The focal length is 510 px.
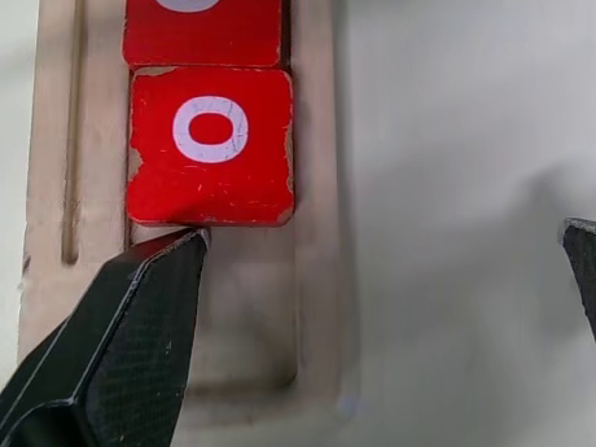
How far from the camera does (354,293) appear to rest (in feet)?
0.41

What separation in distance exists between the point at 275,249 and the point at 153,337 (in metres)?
0.05

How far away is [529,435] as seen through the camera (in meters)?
0.12

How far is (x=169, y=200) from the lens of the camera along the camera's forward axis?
0.10 m

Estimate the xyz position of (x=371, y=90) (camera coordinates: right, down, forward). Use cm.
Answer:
(2.0, -3.6, 13.4)

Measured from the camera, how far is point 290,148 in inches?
4.28

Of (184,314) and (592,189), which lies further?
(592,189)

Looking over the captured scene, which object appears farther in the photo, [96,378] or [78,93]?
[78,93]

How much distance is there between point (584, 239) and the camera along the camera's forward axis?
0.09 m

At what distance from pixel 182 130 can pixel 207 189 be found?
0.01 meters

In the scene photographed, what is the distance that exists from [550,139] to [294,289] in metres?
0.08

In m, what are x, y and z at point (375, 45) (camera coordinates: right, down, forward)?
(0.021, -0.048, 0.135)

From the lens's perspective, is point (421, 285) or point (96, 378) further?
point (421, 285)

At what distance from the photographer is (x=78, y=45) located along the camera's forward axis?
12.0 centimetres

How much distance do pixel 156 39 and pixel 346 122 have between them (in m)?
0.05

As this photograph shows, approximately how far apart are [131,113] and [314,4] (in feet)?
0.17

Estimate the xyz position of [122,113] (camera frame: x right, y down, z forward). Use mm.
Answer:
(-39, -25, 117)

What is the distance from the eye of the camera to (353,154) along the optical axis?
0.429 ft

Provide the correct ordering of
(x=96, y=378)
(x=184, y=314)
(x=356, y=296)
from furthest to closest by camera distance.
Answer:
(x=356, y=296) → (x=184, y=314) → (x=96, y=378)

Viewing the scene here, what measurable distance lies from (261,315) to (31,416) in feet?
0.20

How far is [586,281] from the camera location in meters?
0.09

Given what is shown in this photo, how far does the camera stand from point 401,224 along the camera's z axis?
0.13 meters

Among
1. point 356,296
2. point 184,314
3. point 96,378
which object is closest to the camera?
point 96,378
